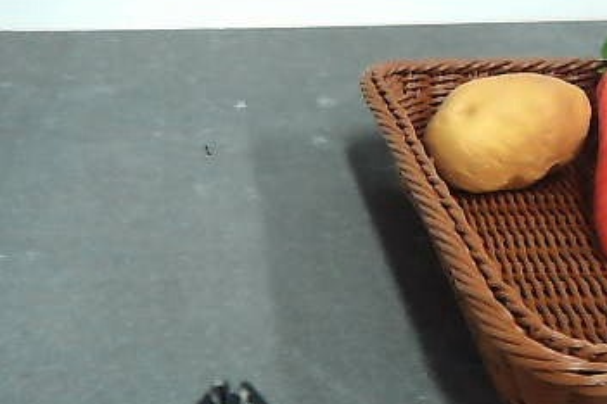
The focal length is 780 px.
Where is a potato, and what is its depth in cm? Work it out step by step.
Position in the image: (502, 130)
Opposite edges: (500, 75), (517, 187)
Span in the image = √((517 − 500)² + (187 − 75)²) = 113 px
Physical span ≈ 6.2 cm
Depth = focal length × physical span ÷ span in the image = 780 × 6.2 ÷ 113 = 42.8 cm
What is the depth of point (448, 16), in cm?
77.3
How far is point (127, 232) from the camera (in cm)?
42.2
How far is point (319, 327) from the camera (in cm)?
35.3
